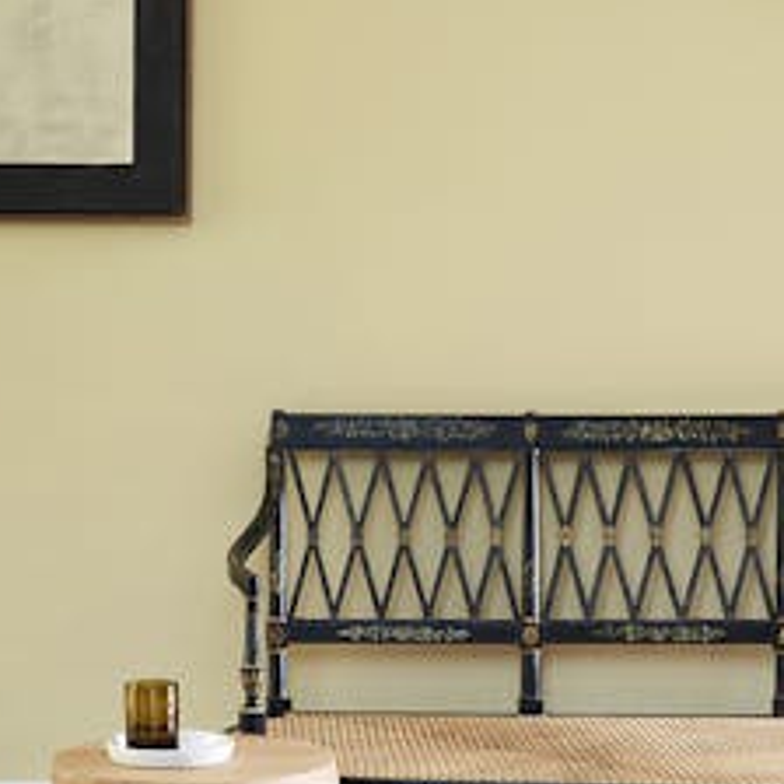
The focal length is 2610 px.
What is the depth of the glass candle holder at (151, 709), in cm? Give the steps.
Edge pixels: (150, 677), (150, 750)
Physical size ~ 11.9 cm
Size in pixels = 750 - 677 = 73 px
Depth = focal length * physical size / size in pixels = 2610 * 11.9 / 73 = 425.5 cm
